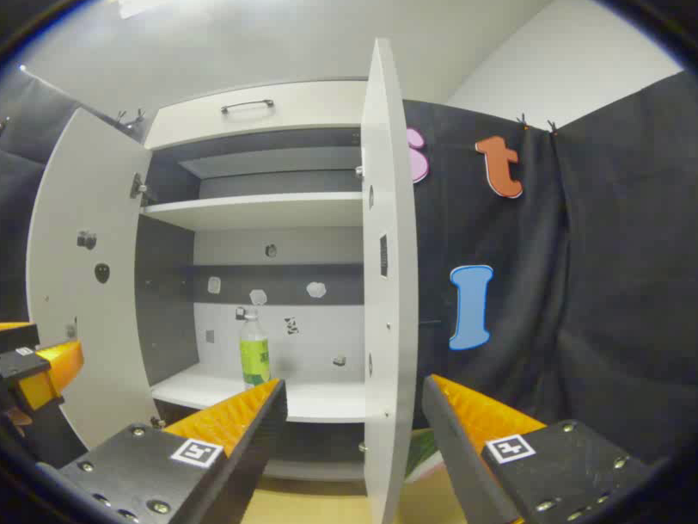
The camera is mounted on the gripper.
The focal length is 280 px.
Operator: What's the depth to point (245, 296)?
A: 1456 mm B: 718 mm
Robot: B
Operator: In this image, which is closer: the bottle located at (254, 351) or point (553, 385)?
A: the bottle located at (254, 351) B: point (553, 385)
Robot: A
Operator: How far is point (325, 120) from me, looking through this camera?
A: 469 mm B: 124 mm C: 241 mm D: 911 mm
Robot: A
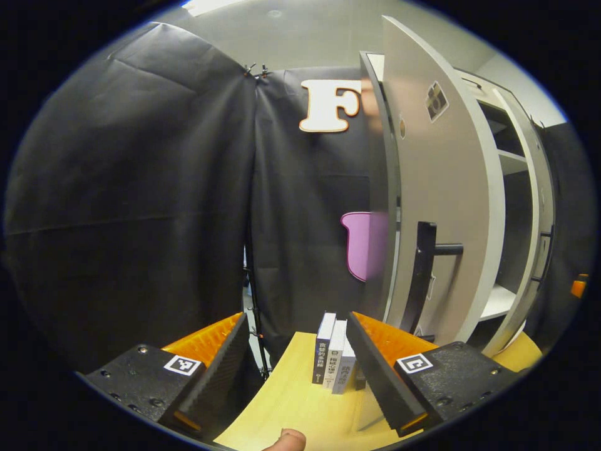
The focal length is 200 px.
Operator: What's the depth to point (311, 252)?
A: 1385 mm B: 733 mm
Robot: B
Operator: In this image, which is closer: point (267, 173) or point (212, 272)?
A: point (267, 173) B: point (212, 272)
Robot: B
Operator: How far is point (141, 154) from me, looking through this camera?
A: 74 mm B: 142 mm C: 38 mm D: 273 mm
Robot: D
